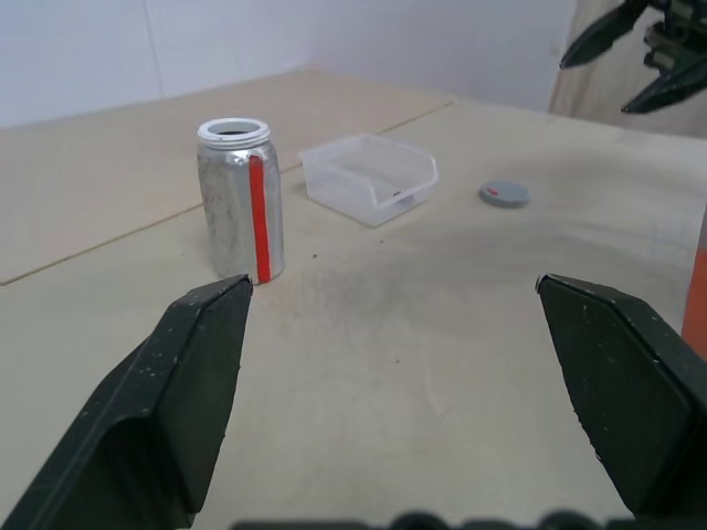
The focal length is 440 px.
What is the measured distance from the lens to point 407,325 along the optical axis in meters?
0.264

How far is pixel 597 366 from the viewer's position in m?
0.079

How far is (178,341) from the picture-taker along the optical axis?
2.62 inches

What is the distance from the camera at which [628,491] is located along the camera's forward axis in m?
0.070

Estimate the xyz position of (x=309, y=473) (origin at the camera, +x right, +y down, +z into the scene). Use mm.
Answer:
(-19, 89, 187)

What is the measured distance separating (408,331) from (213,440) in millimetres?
192

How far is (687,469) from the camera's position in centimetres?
6.0

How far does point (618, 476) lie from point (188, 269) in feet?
0.936

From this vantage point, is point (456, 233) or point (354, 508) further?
point (456, 233)

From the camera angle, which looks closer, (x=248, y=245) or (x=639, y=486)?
(x=639, y=486)

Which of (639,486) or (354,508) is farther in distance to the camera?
(354,508)

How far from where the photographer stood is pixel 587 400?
83 millimetres

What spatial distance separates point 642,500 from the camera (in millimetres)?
67

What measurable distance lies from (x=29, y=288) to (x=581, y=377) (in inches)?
12.82

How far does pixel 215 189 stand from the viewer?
0.874 ft

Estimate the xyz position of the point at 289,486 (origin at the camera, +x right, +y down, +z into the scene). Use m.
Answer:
(-0.027, 0.093, 0.182)

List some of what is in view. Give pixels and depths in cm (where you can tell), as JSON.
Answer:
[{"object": "table", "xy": [397, 331], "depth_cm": 25.9}, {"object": "lid", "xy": [504, 195], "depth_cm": 40.5}, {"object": "jar", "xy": [240, 200], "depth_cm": 26.8}, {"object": "box", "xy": [370, 178]}]

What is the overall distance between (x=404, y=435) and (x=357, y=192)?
21.5 centimetres
